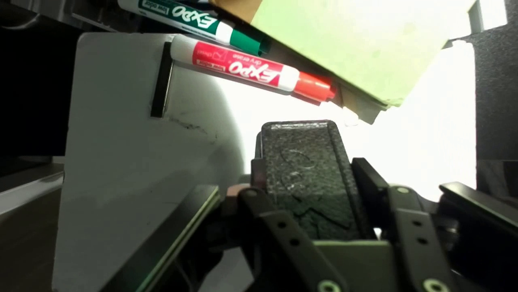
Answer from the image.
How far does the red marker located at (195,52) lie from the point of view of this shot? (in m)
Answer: About 0.210 meters.
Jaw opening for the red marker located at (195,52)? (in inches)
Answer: About 0.7 inches.
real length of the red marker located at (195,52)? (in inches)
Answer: About 4.8 inches.
